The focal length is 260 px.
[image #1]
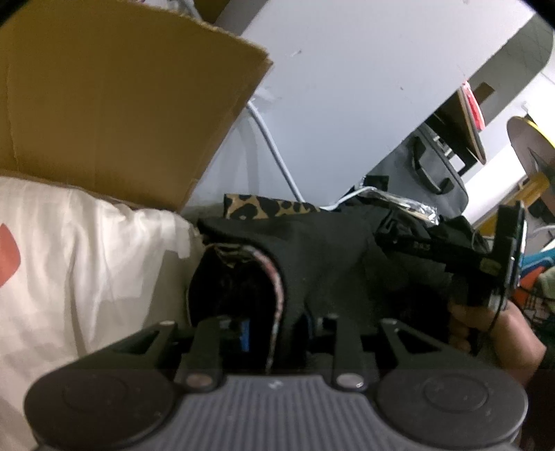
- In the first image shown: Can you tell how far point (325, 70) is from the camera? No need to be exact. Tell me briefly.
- Somewhere near 23 centimetres.
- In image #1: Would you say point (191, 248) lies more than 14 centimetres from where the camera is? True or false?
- true
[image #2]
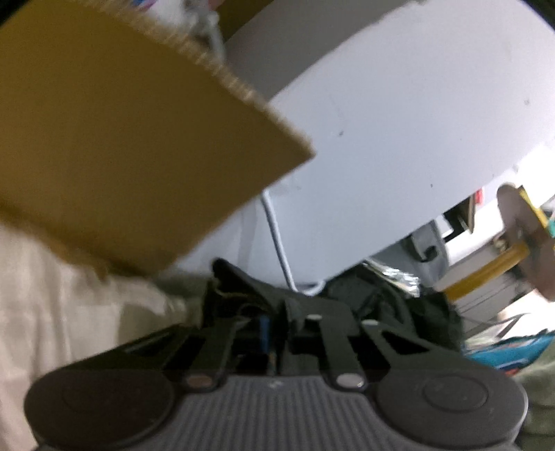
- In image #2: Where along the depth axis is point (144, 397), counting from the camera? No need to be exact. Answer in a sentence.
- It's about 5 centimetres away.
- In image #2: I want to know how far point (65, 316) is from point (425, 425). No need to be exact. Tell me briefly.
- Just about 22 centimetres.
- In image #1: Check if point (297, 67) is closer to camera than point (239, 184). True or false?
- true
